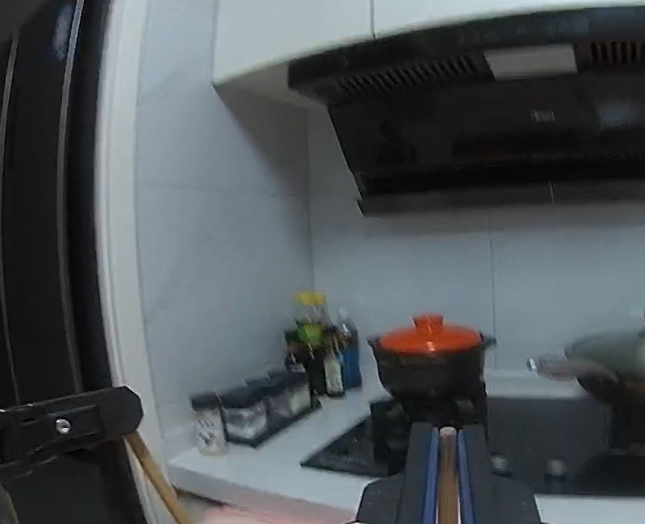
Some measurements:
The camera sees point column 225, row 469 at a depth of 812 mm.
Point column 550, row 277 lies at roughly 1029 mm from the camera.
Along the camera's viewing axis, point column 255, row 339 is 1116 mm out.
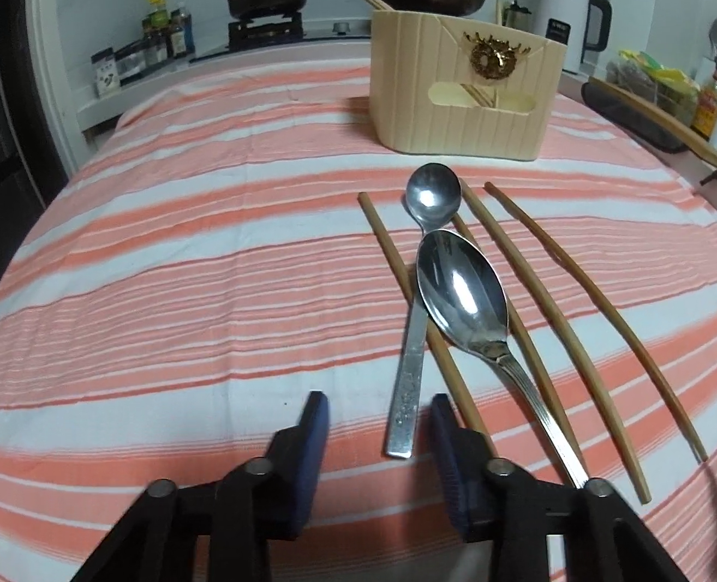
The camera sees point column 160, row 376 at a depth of 131 mm.
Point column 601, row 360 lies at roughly 132 mm from the camera.
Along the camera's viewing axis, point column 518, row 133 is 254 mm out.
